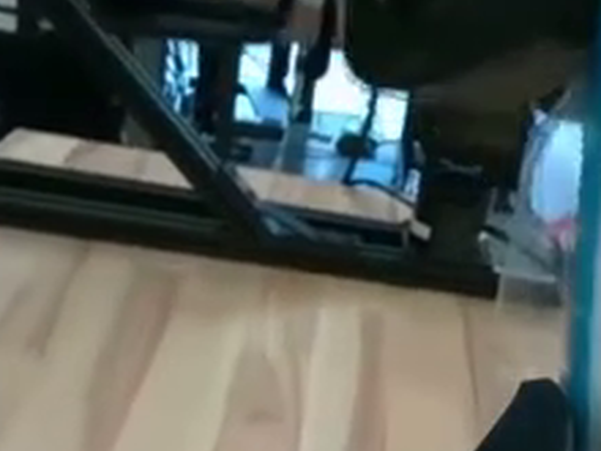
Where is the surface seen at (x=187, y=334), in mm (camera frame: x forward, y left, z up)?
(564, 65, -66)

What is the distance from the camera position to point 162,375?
52.2 cm

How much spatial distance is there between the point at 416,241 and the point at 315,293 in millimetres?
92

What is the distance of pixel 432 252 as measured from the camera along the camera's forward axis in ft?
2.157

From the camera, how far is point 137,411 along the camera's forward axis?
1.609ft

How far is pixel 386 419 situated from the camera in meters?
0.503

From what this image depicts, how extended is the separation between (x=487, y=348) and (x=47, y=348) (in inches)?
10.44

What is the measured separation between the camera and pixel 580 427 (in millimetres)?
94

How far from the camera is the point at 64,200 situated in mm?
673

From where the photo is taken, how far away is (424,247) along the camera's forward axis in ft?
2.173

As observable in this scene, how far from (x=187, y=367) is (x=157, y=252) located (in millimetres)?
141

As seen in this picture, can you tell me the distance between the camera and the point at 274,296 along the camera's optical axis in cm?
62.0

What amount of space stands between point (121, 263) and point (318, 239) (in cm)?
13.1

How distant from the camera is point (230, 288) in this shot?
624mm

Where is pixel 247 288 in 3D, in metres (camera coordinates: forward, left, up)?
(0.627, 0.033, -0.043)

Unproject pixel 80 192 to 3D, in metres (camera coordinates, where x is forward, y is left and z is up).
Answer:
(0.694, 0.151, 0.022)
